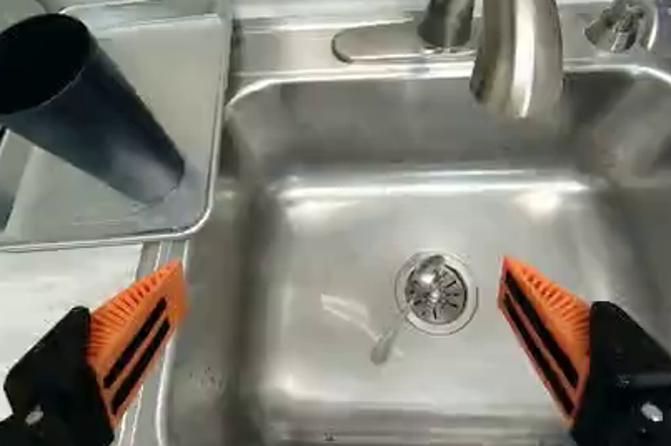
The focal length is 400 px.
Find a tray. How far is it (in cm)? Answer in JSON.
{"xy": [168, 44], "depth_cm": 50.1}
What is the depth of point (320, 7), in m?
0.511
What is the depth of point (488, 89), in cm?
22.5
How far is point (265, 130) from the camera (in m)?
0.517
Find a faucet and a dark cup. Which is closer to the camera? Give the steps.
Faucet: at (516, 77), depth ≈ 21.7 cm
Dark cup: at (44, 79), depth ≈ 31.0 cm
Compare the depths: 21.7 < 31.0
Answer: faucet
